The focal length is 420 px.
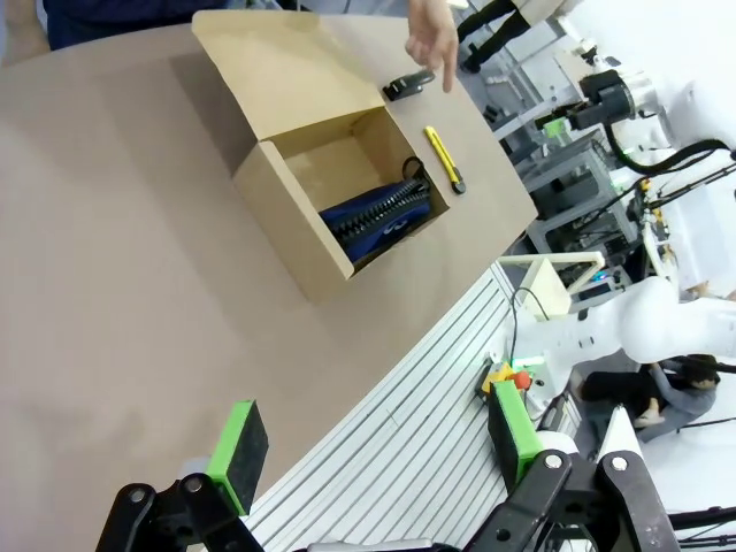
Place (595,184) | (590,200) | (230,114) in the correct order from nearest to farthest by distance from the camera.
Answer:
(230,114), (590,200), (595,184)

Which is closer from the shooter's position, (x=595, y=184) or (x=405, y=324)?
(x=405, y=324)

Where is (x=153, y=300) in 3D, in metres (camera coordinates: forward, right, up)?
(0.392, -0.222, -0.020)

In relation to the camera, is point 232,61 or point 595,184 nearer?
point 232,61

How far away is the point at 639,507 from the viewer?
0.073m

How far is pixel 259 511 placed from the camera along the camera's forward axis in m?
0.515

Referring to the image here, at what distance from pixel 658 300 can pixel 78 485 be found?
35.91 inches

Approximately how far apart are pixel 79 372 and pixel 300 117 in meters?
0.373

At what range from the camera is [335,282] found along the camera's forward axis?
46.4cm

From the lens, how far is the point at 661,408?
6.668 ft

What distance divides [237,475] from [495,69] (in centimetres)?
393.2

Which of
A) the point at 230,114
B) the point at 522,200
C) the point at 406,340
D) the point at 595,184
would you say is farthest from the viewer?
the point at 595,184

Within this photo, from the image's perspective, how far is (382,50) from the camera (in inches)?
30.94

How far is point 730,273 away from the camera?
164.7 cm

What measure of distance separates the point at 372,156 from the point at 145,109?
0.348 metres

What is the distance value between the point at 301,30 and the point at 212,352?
0.463 meters

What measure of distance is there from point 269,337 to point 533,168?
8.256ft

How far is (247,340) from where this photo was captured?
446 mm

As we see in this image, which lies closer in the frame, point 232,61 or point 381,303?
point 232,61

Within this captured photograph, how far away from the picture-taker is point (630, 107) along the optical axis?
1.838 feet

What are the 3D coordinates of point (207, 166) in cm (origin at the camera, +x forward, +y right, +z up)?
(47.5, -19.7, 14.2)

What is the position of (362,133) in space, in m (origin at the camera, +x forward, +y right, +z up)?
(0.631, -0.009, 0.233)

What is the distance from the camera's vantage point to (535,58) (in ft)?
10.898
